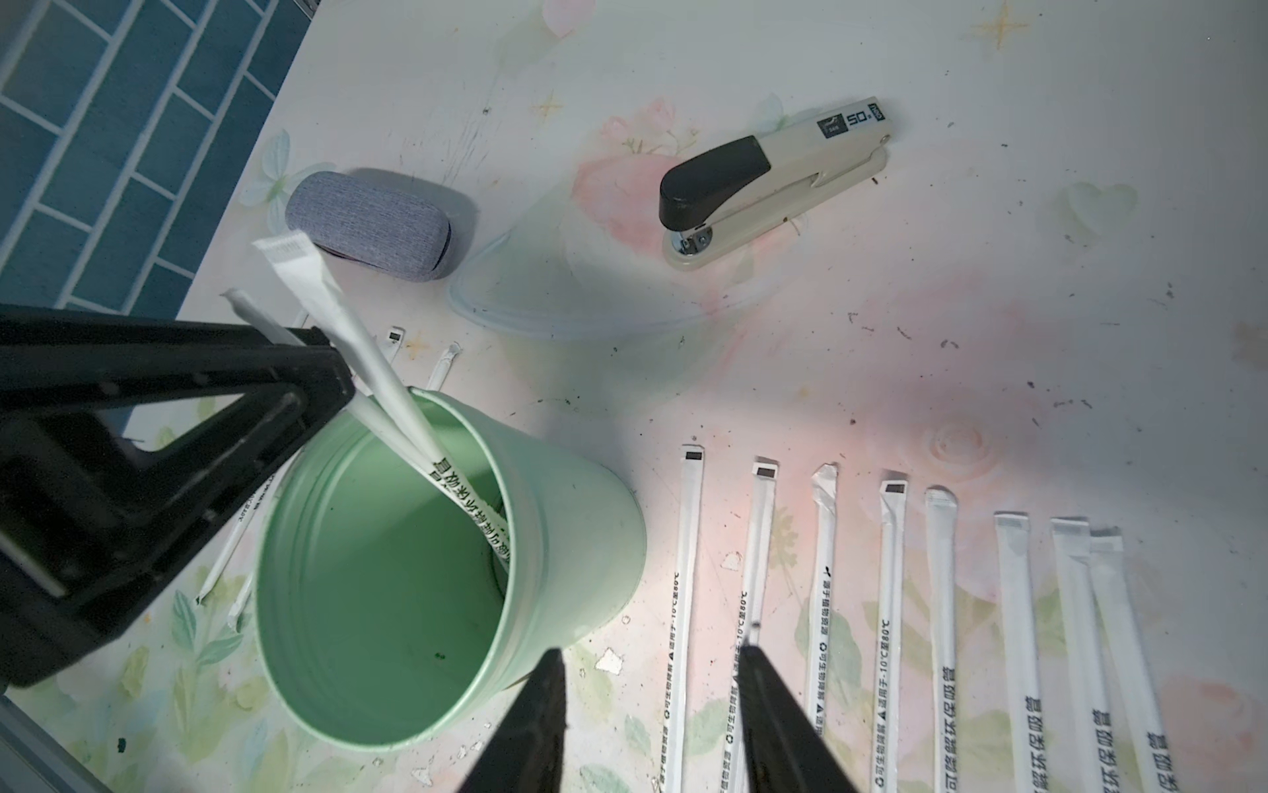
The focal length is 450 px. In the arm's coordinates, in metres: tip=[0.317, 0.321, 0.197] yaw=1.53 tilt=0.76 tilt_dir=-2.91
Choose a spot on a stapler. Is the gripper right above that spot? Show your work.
Stapler: pixel (746, 186)
Spot straight below the gripper: (719, 587)
Gap right in the image ≈ 0.029 m
Gap up in the image ≈ 0.216 m
Image right, in the arm's axes = (cos(yaw), sin(yaw)) = (cos(1.53), sin(1.53)) = (0.041, 0.999)
Image up, in the arm's axes = (-sin(yaw), cos(yaw)) = (-0.999, 0.041)
Move = gap right × image right + gap up × image up = 0.029 × (0.041, 0.999) + 0.216 × (-0.999, 0.041) = (-0.215, 0.038) m
Goal = tip + move = (0.317, 0.321) + (-0.215, 0.038) = (0.102, 0.359) m
Length of the move = √((-0.215)² + 0.038²) = 0.218 m
Lined up (within 0.02 m)? 0.218 ≥ 0.02, so no
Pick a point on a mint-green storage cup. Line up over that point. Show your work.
Mint-green storage cup: pixel (393, 634)
Spot straight below the gripper: (719, 587)
Gap right in the image ≈ -0.132 m
Gap up in the image ≈ -0.013 m
Image right, in the arm's axes = (cos(yaw), sin(yaw)) = (cos(1.53), sin(1.53)) = (0.041, 0.999)
Image up, in the arm's axes = (-sin(yaw), cos(yaw)) = (-0.999, 0.041)
Move = gap right × image right + gap up × image up = -0.132 × (0.041, 0.999) + (-0.013) × (-0.999, 0.041) = (0.008, -0.132) m
Goal = tip + move = (0.317, 0.321) + (0.008, -0.132) = (0.325, 0.189) m
Length of the move = √(0.008² + (-0.132)²) = 0.132 m
Lined up before the move (within 0.02 m)? 0.132 ≥ 0.02, so no
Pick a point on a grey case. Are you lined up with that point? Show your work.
Grey case: pixel (372, 224)
Spot straight below the gripper: (719, 587)
Gap right in the image ≈ -0.257 m
Gap up in the image ≈ 0.248 m
Image right, in the arm's axes = (cos(yaw), sin(yaw)) = (cos(1.53), sin(1.53)) = (0.041, 0.999)
Image up, in the arm's axes = (-sin(yaw), cos(yaw)) = (-0.999, 0.041)
Move = gap right × image right + gap up × image up = -0.257 × (0.041, 0.999) + 0.248 × (-0.999, 0.041) = (-0.258, -0.247) m
Goal = tip + move = (0.317, 0.321) + (-0.258, -0.247) = (0.059, 0.074) m
Length of the move = √((-0.258)² + (-0.247)²) = 0.357 m
Lined up (within 0.02 m)? 0.357 ≥ 0.02, so no
